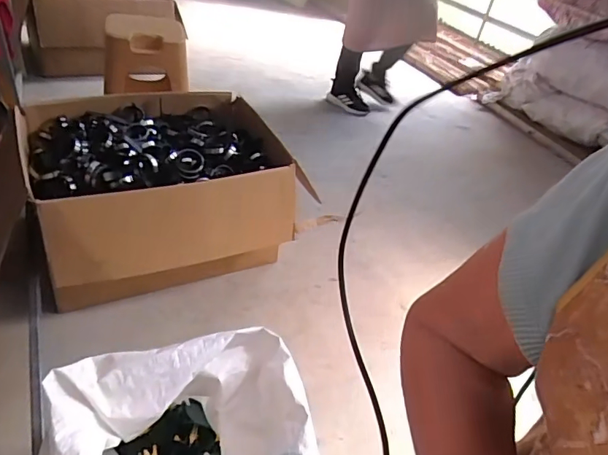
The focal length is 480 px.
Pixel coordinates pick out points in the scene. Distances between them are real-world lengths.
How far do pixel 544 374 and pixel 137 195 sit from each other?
1.053m

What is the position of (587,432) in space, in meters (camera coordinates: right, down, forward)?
(0.123, 0.089, 0.207)

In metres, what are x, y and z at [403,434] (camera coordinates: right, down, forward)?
(0.248, 0.515, 1.191)

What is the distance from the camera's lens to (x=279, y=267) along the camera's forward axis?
159.7 centimetres

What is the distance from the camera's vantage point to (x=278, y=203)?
1373mm

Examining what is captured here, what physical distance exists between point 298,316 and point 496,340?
1.149 meters

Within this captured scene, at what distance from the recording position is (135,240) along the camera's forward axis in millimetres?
1202

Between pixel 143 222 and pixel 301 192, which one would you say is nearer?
pixel 143 222

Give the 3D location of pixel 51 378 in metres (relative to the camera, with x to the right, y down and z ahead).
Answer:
(-0.343, 0.205, 0.661)

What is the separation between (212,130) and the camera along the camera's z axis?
1540 mm

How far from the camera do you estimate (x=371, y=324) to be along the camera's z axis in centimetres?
141.7

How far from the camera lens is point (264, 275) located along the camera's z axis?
1566 mm

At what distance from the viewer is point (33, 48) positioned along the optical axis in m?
2.405

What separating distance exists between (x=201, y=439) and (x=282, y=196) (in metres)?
0.698

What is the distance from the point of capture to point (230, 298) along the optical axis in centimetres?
146.4

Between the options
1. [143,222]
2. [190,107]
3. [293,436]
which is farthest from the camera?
[190,107]

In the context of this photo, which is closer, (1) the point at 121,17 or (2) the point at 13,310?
(2) the point at 13,310

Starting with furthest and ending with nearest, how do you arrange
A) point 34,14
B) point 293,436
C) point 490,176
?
1. point 34,14
2. point 490,176
3. point 293,436

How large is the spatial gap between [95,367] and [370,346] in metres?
0.845

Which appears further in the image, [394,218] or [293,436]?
[394,218]

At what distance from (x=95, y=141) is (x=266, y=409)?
3.293 feet

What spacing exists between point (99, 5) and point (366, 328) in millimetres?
2111

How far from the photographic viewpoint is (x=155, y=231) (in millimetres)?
1211
